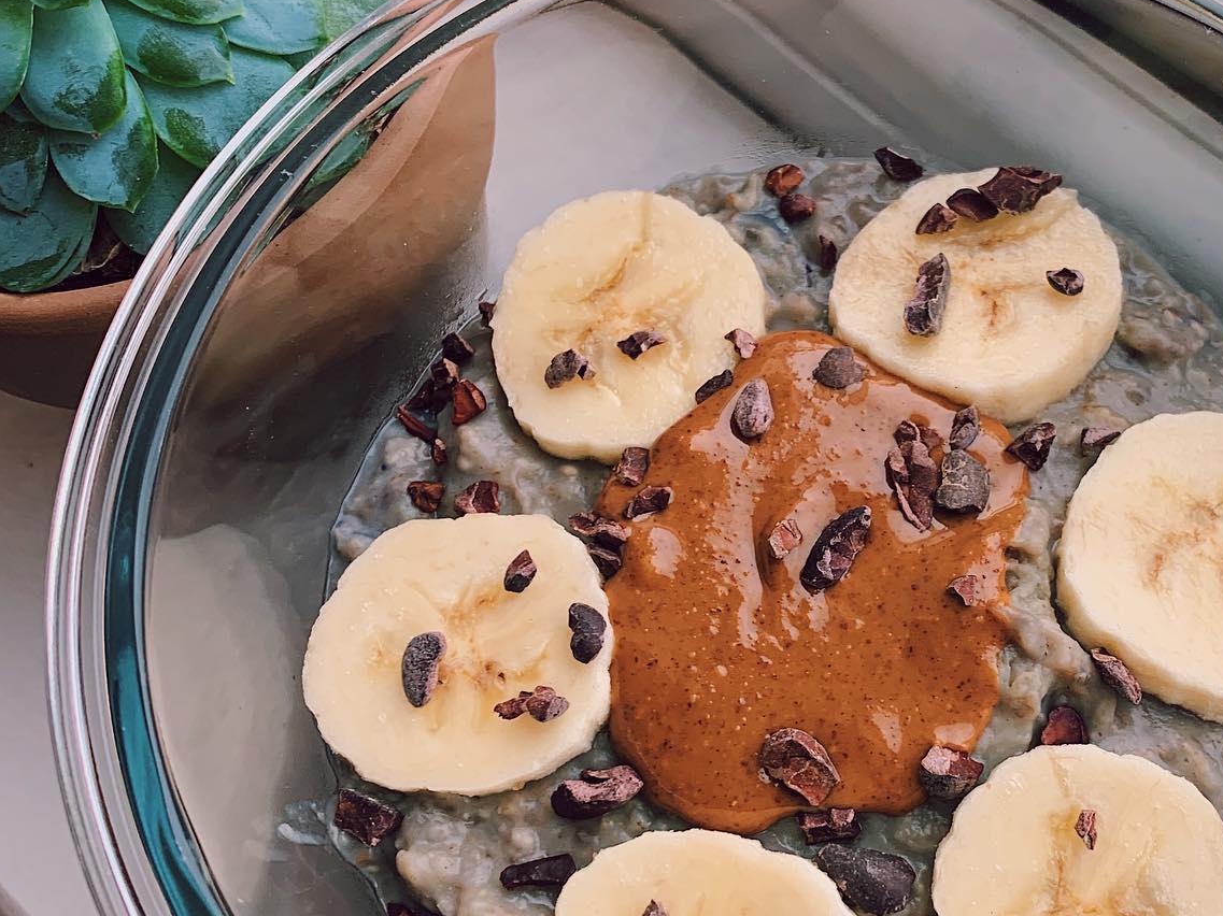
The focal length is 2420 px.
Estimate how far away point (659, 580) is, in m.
0.258
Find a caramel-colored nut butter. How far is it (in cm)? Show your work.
Position in the image: (781, 633)
Opposite edges: (730, 829), (875, 369)
Span in pixels = sqrt((875 - 730)^2 + (829 - 369)^2) = 482 px
Physical span: about 5.1 cm
Distance from the camera = focal length * physical span / span in pixels = 2420 * 5.1 / 482 = 25.6 cm
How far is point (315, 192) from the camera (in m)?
0.260
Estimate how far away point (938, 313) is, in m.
0.270
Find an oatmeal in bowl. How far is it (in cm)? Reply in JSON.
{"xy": [838, 668], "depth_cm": 25.5}
